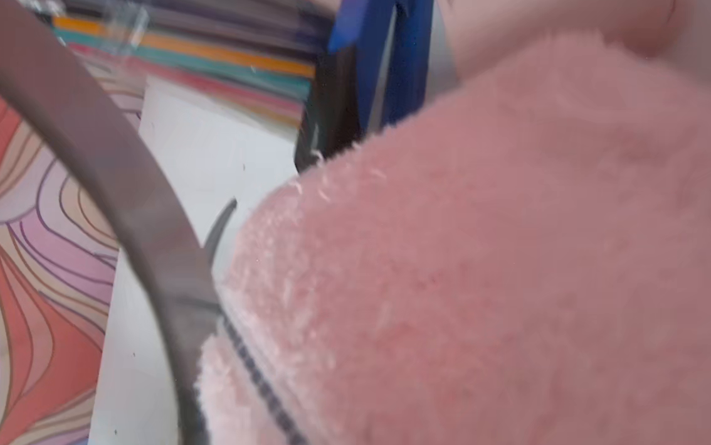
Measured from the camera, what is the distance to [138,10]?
6.72 inches

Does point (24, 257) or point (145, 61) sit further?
point (24, 257)

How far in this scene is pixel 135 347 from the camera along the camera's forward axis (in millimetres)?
477

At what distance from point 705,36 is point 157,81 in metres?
0.226

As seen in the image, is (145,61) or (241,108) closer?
(145,61)

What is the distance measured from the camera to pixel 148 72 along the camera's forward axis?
0.201 metres

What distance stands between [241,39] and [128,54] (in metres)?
0.054

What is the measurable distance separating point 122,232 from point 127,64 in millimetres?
150

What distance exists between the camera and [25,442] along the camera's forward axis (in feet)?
1.811

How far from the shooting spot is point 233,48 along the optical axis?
204 mm

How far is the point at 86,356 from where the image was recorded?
2.003 ft

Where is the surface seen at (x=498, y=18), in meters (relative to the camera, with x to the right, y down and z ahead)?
(0.055, -0.076, 0.179)

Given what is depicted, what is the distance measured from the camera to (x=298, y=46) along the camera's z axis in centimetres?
22.4

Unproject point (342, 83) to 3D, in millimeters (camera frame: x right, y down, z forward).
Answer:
(-8, -62, 203)

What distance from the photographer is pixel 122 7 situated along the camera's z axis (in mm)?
167

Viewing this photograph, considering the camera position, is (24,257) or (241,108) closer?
(241,108)

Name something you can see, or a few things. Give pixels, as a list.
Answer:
- blade (79, 107)

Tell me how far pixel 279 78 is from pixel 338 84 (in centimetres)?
4.0
